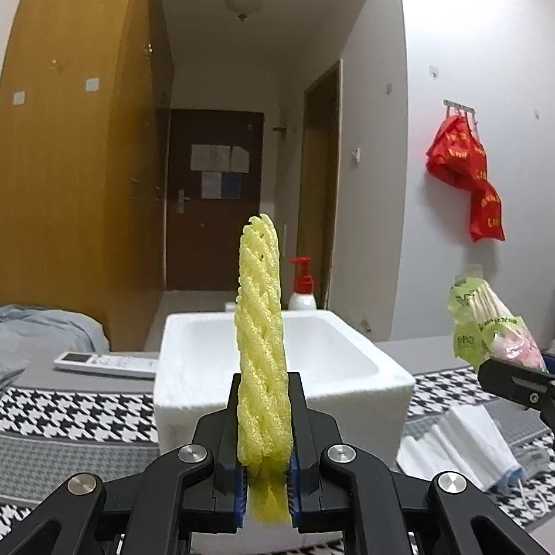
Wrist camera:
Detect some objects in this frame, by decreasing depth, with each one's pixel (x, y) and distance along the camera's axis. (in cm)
brown door: [214, 172], 383.2 cm
brown door: [319, 167], 285.5 cm
red plastic bag: [455, 156], 132.7 cm
white power strip: [113, 365], 55.1 cm
white face mask: [466, 440], 33.7 cm
gray cloth: [535, 460], 30.7 cm

